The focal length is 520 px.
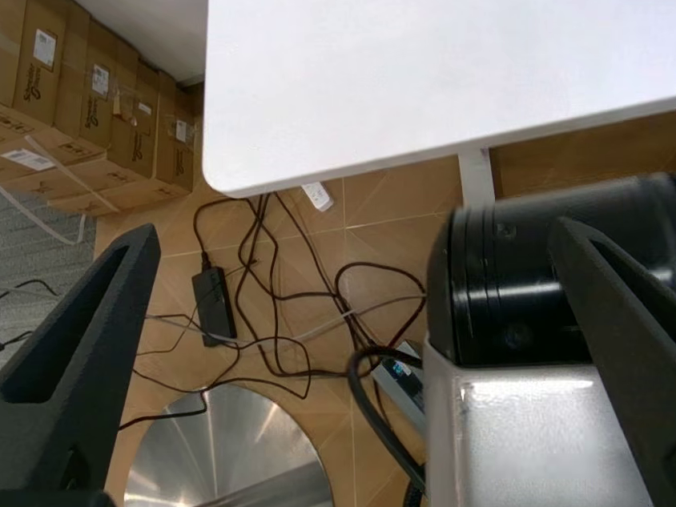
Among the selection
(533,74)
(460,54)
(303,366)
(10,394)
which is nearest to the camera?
(10,394)

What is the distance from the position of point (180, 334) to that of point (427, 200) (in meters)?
0.717

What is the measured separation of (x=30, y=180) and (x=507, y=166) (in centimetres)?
112.8

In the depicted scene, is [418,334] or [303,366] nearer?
[418,334]

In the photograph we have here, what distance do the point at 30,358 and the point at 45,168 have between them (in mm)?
1311

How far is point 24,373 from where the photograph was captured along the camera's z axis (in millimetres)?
78

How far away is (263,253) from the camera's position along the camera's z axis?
50.62 inches

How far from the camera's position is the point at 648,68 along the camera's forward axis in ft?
0.994

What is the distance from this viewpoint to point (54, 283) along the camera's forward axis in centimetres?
164.0

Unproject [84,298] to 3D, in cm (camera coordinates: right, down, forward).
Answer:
(-4.7, 0.8, 9.3)

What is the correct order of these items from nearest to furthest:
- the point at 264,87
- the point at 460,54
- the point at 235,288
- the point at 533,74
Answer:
1. the point at 533,74
2. the point at 460,54
3. the point at 264,87
4. the point at 235,288

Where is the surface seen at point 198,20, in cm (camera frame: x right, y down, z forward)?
(-30.3, -50.3, 110.9)

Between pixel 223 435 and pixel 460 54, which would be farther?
pixel 223 435

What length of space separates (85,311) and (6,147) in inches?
47.67

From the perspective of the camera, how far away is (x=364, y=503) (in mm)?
1060

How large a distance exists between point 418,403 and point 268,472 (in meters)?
0.393

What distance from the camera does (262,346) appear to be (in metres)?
1.231

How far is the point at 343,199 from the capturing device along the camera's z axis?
1228 mm

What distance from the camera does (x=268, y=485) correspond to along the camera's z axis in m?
1.148

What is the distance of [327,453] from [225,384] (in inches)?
12.19

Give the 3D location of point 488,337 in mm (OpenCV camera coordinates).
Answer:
(42, 24, 147)

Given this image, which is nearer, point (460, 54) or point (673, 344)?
point (673, 344)

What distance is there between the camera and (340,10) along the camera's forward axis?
40.4 centimetres
